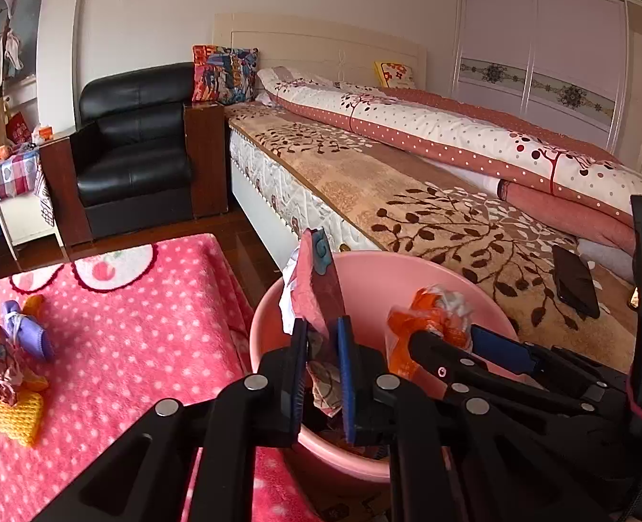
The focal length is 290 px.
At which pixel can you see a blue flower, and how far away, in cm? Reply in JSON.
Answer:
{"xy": [319, 280], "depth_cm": 13.0}

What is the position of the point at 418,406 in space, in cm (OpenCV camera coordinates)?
(2.5, 3.8, 6.6)

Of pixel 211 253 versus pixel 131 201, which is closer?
pixel 211 253

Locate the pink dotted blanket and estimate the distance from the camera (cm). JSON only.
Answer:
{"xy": [131, 318], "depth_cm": 23.7}

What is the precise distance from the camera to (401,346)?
158mm

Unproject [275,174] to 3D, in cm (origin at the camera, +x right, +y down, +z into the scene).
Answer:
(-12.7, -24.0, 78.9)

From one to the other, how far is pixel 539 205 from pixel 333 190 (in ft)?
1.286

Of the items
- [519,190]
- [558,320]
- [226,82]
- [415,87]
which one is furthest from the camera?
[415,87]

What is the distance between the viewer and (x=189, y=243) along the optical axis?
0.322m

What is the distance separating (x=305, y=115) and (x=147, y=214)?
2.722ft

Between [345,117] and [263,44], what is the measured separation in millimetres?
1172

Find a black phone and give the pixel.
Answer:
(576,282)

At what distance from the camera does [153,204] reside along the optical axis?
1.158 meters

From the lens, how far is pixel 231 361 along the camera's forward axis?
21.2 centimetres

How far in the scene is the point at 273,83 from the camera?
128.1cm

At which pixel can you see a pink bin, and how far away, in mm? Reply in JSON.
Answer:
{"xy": [369, 270], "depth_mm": 303}

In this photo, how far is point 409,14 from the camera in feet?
5.713

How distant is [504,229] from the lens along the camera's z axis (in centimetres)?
38.5

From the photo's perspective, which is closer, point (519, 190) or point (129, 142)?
point (519, 190)

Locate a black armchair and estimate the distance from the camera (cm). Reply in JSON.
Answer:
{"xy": [136, 147], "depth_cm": 119.0}

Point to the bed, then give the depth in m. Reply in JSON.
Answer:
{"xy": [416, 204], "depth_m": 0.451}

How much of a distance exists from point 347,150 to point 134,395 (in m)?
0.666

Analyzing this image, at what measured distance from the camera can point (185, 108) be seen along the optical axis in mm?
1054
